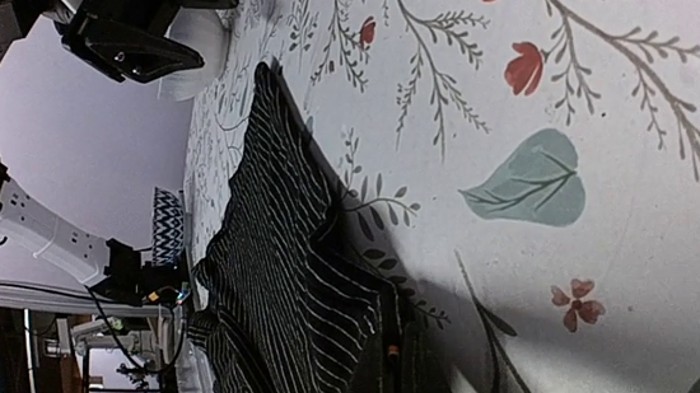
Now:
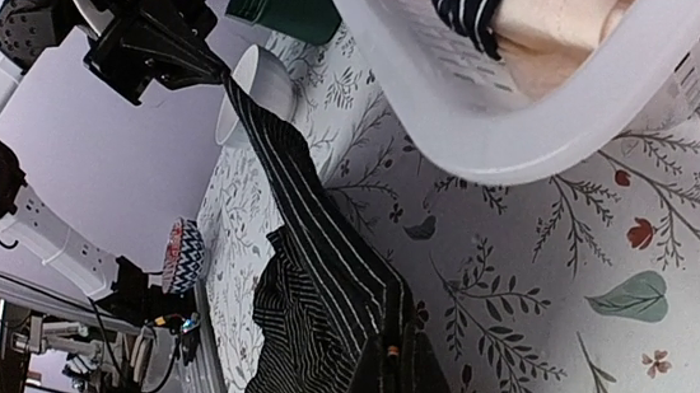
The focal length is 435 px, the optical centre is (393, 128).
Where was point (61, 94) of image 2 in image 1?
[30, 93]
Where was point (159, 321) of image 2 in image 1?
[153, 296]
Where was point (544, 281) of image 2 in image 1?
[410, 175]
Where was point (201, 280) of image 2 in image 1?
[187, 248]
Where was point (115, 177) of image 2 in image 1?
[99, 162]
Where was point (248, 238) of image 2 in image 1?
[208, 193]
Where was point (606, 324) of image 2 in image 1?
[492, 235]
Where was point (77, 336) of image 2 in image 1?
[111, 330]
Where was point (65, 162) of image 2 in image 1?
[49, 158]
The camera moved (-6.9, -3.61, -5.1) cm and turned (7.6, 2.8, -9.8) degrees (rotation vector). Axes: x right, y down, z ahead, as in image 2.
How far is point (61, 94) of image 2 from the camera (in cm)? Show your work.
In image 1: (30, 93)
Lens distortion: too large to triangulate
Depth: about 60.6 cm
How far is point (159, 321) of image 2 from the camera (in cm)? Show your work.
In image 1: (153, 296)
Lens distortion: too large to triangulate
Depth: about 52.2 cm
